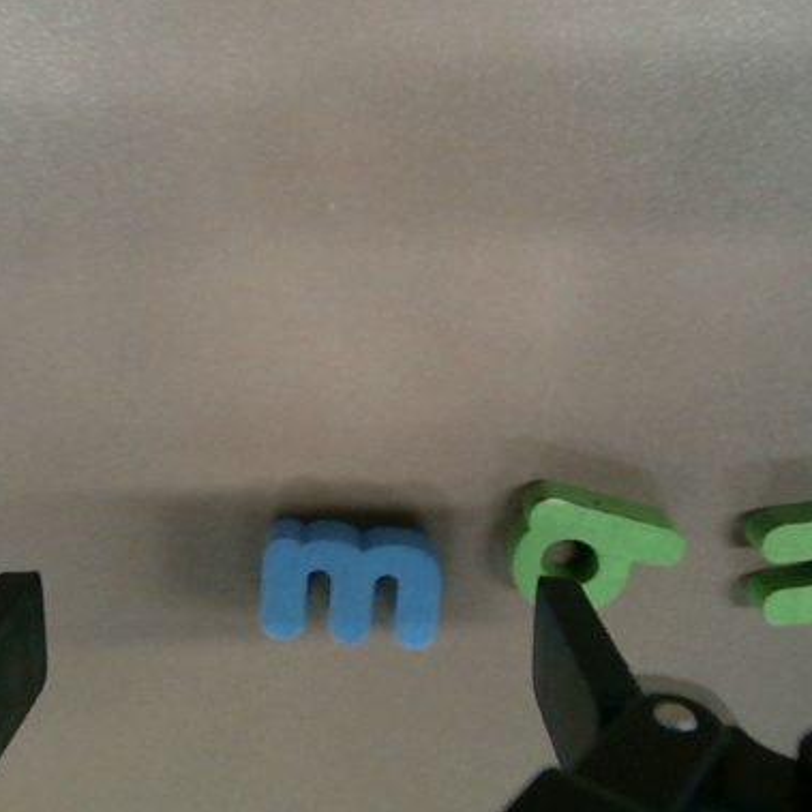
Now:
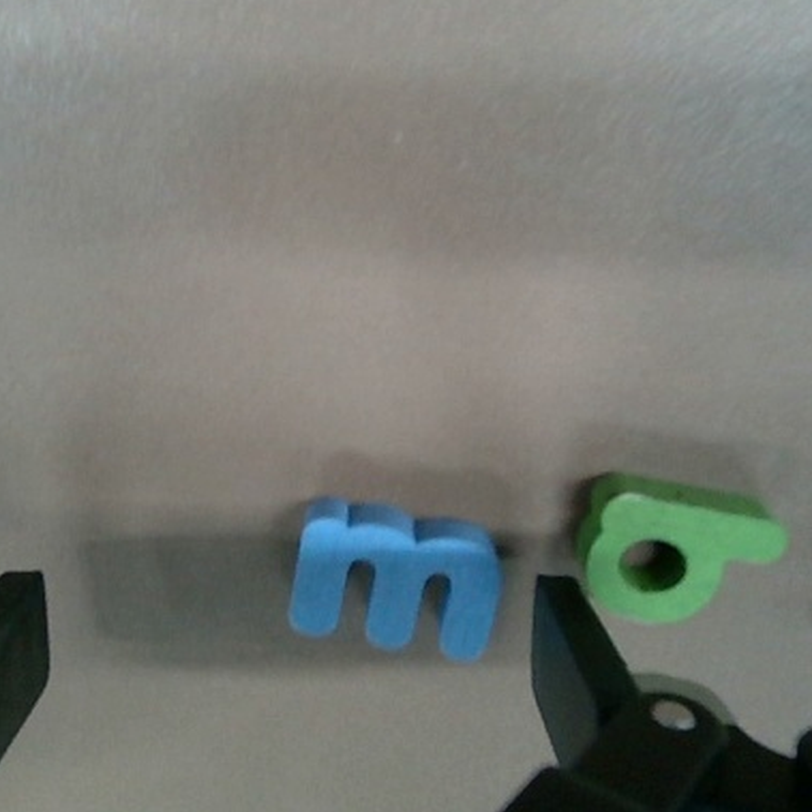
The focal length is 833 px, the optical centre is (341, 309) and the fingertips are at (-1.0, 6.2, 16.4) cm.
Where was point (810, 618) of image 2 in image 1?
[717, 597]
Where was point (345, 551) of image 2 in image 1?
[302, 564]
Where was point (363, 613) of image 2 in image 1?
[325, 615]
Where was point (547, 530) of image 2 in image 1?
[480, 531]
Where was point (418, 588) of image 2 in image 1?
[370, 589]
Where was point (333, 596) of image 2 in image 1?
[296, 604]
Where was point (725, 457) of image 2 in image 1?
[633, 463]
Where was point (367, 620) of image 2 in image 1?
[329, 620]
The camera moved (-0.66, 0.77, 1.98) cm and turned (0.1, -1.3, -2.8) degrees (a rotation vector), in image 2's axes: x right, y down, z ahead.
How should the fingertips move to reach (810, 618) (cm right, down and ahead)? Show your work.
Same point in image 1: (717, 597)
Lens distortion: small
Corrected for the turn = (717, 597) rotated by (-0.1, 1.3, 2.8) degrees = (725, 620)
Parallax in x = 725 - 810 = -85 px
Pixels from centre = 725 - 341 = 384 px
Depth = (focal length × move right - pixels from centre × move ahead) / parallax = (833 × (-0.66) - 384 × 1.98) / (-85) = (-549.78 - 760.32) / (-85) = -1310.1 / (-85) = 15.4 cm
Right of the camera ≈ 8.8 cm
Down from the camera ≈ 5.8 cm
Offset = (right, down, depth) - fingertips = (8.8, 5.8, 15.4) - (-1.0, 6.2, 16.4) = (9.8, -0.4, -1.0) cm
Between the fingers? no
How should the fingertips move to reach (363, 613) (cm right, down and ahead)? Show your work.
Same point in image 1: (325, 615)
Lens distortion: small
Corrected for the turn = (325, 615) rotated by (-0.1, 1.3, 2.8) degrees = (329, 616)
Parallax in x = 329 - 363 = -34 px
Pixels from centre = 329 - 341 = -12 px
Depth = (focal length × move right - pixels from centre × move ahead) / parallax = (833 × (-0.66) - (-12) × 1.98) / (-34) = (-549.78 - (-23.76)) / (-34) = -526.02 / (-34) = 15.5 cm
Right of the camera = (x - centre x) × depth / focal length = (363 - 341) × 15.5 / 833 = 0.4 cm
Down from the camera = (y - centre y) × depth / focal length = (613 - 309) × 15.5 / 833 = 5.7 cm
Offset = (right, down, depth) - fingertips = (0.4, 5.7, 15.5) - (-1.0, 6.2, 16.4) = (1.4, -0.5, -0.9) cm
Between the fingers? yes
